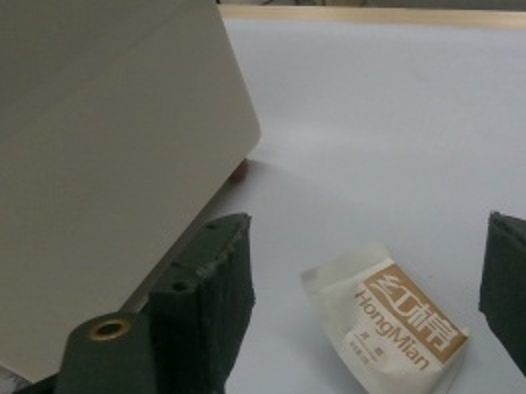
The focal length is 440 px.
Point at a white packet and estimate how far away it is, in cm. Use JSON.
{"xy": [399, 339], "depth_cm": 15.9}
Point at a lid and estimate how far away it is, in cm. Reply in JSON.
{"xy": [55, 155], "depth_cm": 14.2}
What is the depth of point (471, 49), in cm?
30.0
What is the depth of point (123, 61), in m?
0.16
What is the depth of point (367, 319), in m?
0.16
